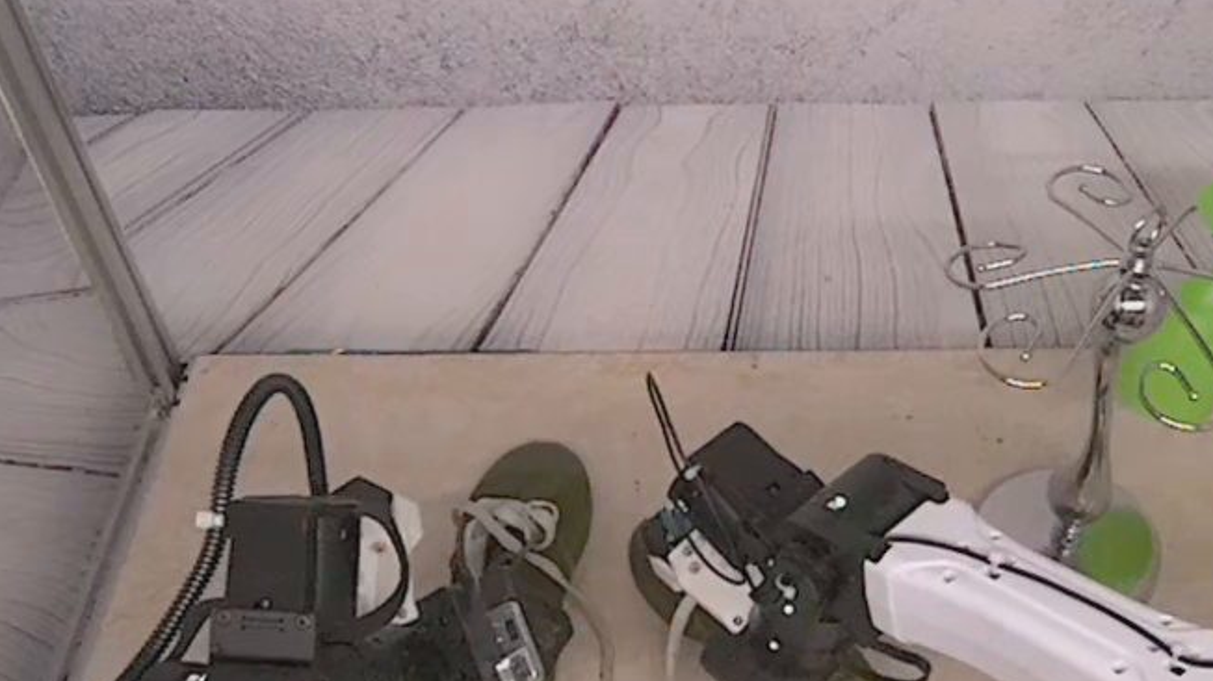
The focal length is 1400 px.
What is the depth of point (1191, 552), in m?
1.109
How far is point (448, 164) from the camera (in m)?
1.121
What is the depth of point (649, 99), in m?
1.078
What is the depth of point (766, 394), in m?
1.238
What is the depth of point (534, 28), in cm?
103.7
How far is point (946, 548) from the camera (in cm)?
66.2
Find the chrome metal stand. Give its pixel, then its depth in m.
(1113, 277), 0.883 m
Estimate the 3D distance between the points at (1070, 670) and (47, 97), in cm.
87.1
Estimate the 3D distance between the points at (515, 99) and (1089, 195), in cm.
44.2
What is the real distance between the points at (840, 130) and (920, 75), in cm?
7.7
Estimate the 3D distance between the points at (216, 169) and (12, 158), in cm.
14.5
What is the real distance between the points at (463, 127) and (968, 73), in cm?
39.3
